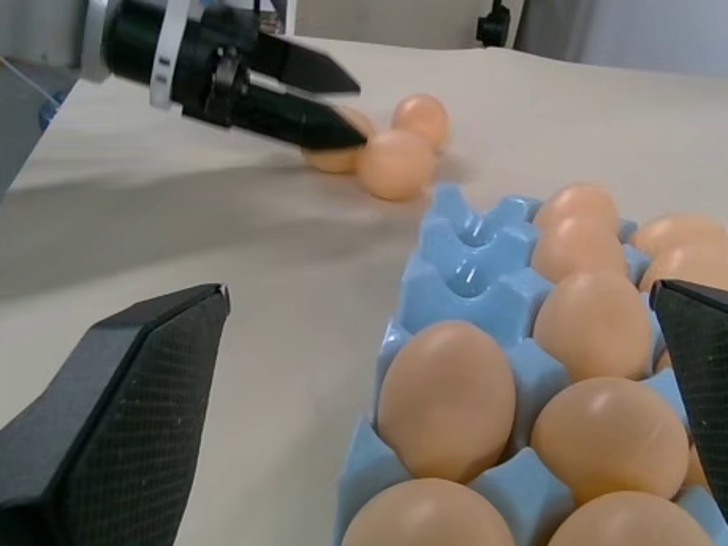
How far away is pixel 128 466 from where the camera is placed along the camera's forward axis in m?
0.069

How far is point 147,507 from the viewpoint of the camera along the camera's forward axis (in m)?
0.073

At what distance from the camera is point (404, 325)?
21.3 cm

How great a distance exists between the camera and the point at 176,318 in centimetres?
8.4

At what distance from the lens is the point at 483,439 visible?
0.518ft

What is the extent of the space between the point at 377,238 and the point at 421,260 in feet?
0.356

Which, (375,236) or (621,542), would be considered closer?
(621,542)

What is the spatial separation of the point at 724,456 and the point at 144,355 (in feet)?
0.247

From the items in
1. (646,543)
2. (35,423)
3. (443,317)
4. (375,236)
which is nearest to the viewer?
(35,423)

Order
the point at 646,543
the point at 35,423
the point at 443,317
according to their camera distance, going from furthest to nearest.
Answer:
1. the point at 443,317
2. the point at 646,543
3. the point at 35,423

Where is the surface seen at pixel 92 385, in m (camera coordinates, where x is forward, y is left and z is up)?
(0.068, 0.029, -0.012)

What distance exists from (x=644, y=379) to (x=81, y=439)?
179mm

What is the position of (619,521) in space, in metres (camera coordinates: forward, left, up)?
(0.129, -0.055, -0.053)

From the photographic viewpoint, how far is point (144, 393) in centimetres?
7.3

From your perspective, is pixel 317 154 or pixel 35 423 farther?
pixel 317 154

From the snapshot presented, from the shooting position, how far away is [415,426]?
0.514ft

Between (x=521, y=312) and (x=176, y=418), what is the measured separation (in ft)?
0.501

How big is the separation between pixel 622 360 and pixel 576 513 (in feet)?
0.220

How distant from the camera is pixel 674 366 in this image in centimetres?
9.6

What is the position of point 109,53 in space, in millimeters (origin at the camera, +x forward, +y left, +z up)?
(334, 133, 116)

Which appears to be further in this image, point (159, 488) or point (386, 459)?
point (386, 459)

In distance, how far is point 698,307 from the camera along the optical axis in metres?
0.088

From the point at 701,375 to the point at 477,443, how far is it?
0.079 m
